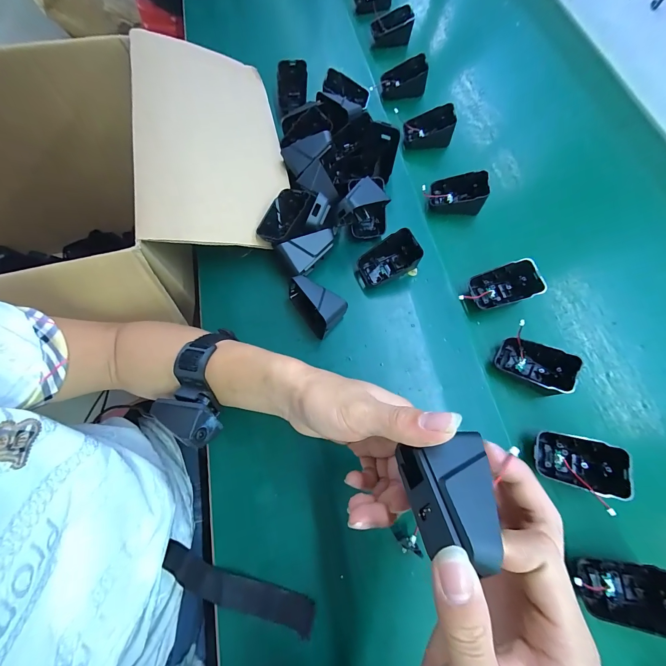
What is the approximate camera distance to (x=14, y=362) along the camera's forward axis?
216 millimetres

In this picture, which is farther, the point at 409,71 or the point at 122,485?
the point at 409,71

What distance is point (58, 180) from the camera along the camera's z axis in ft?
1.859

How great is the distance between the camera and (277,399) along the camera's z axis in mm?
235

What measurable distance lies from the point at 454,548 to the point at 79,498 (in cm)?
33.2

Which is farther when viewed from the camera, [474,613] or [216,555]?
[216,555]

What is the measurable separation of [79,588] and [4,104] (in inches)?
26.34

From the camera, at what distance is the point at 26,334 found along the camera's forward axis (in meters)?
0.227

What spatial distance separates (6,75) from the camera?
419 mm

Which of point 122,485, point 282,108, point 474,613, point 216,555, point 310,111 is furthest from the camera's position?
point 282,108

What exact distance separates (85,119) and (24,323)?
465mm

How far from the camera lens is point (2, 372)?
0.210 m

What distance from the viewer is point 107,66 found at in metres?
0.429

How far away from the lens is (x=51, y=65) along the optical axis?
417mm

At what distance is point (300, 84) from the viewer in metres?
0.453

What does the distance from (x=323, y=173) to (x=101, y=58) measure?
375mm

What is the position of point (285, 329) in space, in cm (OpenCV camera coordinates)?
(-5.7, -0.5, 36.6)

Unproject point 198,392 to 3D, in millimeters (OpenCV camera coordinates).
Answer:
(-119, 52, 268)

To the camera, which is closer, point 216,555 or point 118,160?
point 216,555

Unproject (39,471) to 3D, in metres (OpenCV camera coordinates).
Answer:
(-0.240, 0.113, 0.246)

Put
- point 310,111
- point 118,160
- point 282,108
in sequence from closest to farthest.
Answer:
point 310,111
point 282,108
point 118,160

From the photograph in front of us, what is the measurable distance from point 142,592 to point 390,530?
0.815 ft

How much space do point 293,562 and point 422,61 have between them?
2.183 feet
